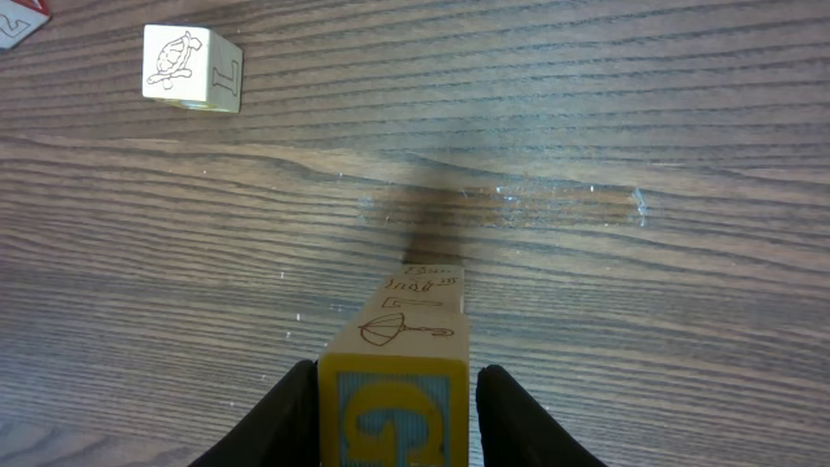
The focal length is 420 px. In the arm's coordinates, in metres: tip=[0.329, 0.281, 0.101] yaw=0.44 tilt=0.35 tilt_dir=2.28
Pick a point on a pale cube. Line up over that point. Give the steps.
Pale cube: pixel (191, 77)
Spot straight below the gripper: (410, 386)
Gap right in the picture ≈ -0.102 m
Gap up in the picture ≈ 0.093 m
Picture right, in the arm's axes = (cos(yaw), sin(yaw)) = (cos(0.44), sin(0.44)) = (0.905, 0.426)
Picture up, in the arm's axes = (-sin(yaw), cos(yaw)) = (-0.426, 0.905)
Move = gap right · picture right + gap up · picture up = -0.102 · (0.905, 0.426) + 0.093 · (-0.426, 0.905) = (-0.132, 0.041) m
Goal = tip + move = (0.329, 0.281) + (-0.132, 0.041) = (0.197, 0.322) m
Length of the move = √((-0.132)² + 0.041²) = 0.138 m
Lined up before the move (within 0.02 m)? 0.138 ≥ 0.02, so no
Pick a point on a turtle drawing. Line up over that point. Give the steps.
Turtle drawing: pixel (174, 56)
Spot straight below the gripper: (410, 386)
Gap right in the picture ≈ -0.110 m
Gap up in the picture ≈ 0.103 m
Picture right, in the arm's axes = (cos(yaw), sin(yaw)) = (cos(0.44), sin(0.44)) = (0.905, 0.426)
Picture up, in the arm's axes = (-sin(yaw), cos(yaw)) = (-0.426, 0.905)
Move = gap right · picture right + gap up · picture up = -0.110 · (0.905, 0.426) + 0.103 · (-0.426, 0.905) = (-0.143, 0.046) m
Goal = tip + move = (0.329, 0.281) + (-0.143, 0.046) = (0.186, 0.327) m
Length of the move = √((-0.143)² + 0.046²) = 0.150 m
Lined up before the move (within 0.02 m)? 0.150 ≥ 0.02, so no
